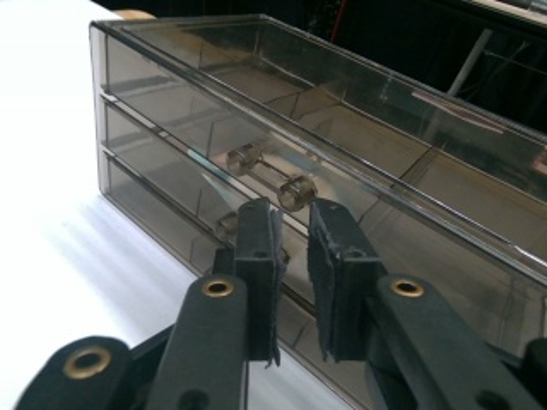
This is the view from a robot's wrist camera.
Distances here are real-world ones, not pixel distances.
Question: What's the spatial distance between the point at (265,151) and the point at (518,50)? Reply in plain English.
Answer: Roughly 169.3 centimeters.

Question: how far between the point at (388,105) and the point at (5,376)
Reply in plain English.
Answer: Close to 23.6 centimeters.

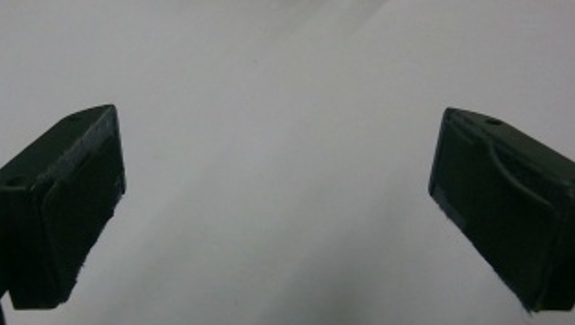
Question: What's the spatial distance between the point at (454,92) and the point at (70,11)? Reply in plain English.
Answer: Roughly 27.6 centimeters.

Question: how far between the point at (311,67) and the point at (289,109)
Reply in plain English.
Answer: Close to 3.0 centimeters.

